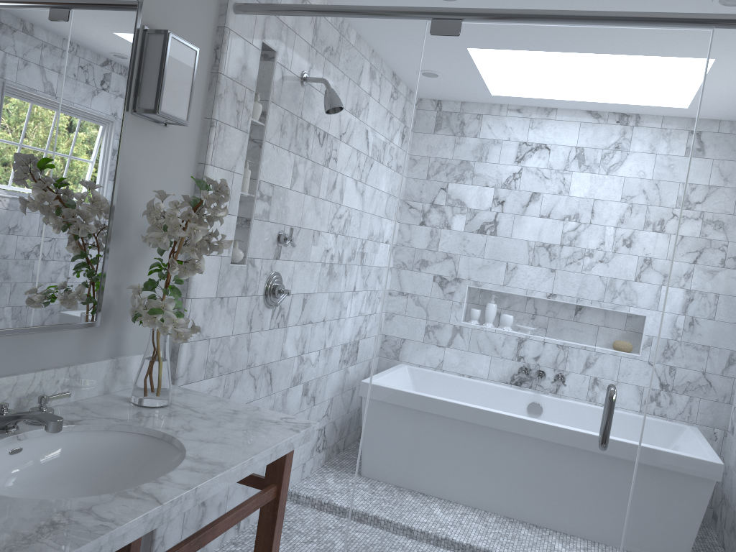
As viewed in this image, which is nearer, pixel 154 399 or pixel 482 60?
pixel 154 399

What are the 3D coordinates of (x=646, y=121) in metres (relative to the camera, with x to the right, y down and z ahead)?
(2.85, -1.58, 6.53)

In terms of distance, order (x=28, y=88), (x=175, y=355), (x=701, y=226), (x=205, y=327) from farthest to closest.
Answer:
(x=701, y=226), (x=205, y=327), (x=175, y=355), (x=28, y=88)

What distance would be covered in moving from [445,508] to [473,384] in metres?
1.34

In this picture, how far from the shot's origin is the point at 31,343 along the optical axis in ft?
5.63

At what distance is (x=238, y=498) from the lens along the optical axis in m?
4.69

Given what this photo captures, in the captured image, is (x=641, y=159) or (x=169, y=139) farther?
(x=641, y=159)

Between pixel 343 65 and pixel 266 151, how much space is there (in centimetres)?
140

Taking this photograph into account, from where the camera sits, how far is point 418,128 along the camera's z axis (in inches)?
281

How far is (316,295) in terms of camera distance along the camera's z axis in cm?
554

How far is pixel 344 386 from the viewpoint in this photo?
566cm

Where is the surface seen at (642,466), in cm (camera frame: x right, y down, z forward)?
(200, 139, 466)

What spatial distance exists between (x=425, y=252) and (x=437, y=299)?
54 cm

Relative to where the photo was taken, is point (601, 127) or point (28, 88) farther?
point (601, 127)

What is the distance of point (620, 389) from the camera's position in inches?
218

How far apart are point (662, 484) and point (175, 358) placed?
3.85 meters

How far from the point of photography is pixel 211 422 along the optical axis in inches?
73.9

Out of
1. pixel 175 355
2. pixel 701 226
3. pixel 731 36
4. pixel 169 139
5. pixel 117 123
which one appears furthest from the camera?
pixel 701 226

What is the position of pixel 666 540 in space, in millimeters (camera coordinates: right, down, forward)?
(2113, 1869, 4510)

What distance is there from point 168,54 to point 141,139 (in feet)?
0.90

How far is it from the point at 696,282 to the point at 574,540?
2.73m

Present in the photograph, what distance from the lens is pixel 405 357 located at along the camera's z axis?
20.1 ft

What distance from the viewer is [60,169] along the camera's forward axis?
5.51 feet
